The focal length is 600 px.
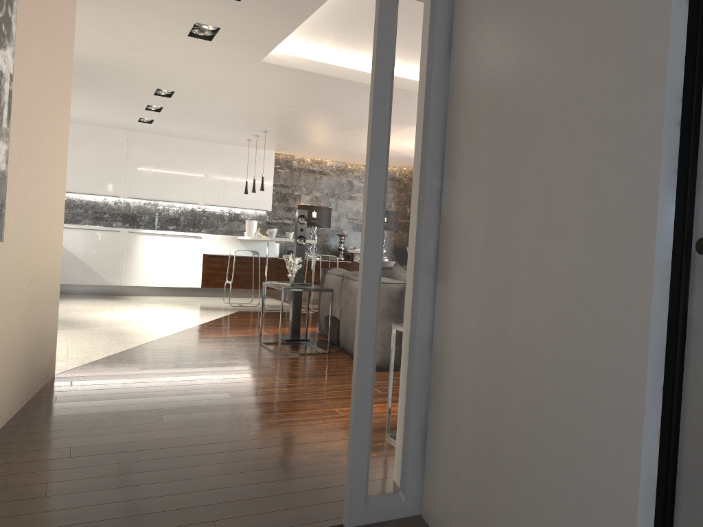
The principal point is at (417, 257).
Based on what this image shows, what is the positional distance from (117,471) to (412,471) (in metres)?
1.18

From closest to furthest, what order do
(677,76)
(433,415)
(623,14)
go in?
(677,76) < (623,14) < (433,415)

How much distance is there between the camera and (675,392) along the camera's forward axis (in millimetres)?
1078

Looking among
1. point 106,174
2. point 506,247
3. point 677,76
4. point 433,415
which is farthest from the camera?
point 106,174

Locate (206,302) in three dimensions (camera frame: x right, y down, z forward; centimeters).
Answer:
(-309, 65, 881)

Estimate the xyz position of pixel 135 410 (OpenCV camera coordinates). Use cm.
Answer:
(-148, 80, 317)

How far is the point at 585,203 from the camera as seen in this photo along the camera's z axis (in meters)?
1.30

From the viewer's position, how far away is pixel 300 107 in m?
6.93

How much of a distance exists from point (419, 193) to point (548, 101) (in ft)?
2.36

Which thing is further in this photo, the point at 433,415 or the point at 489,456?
the point at 433,415

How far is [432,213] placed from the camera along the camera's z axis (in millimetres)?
2111

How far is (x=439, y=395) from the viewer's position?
6.66 feet

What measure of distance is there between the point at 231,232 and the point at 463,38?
9.00 meters

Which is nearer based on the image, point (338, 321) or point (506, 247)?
point (506, 247)

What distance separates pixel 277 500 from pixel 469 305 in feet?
3.42

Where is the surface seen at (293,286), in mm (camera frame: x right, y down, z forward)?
(-1073, 250, 5205)

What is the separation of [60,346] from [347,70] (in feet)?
11.1

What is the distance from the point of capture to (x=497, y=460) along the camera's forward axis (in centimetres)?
161

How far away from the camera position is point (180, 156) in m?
9.60

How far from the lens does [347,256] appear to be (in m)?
11.5

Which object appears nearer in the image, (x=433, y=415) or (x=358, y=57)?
(x=433, y=415)

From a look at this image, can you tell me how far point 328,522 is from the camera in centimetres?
203

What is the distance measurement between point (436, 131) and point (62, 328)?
5.03 meters
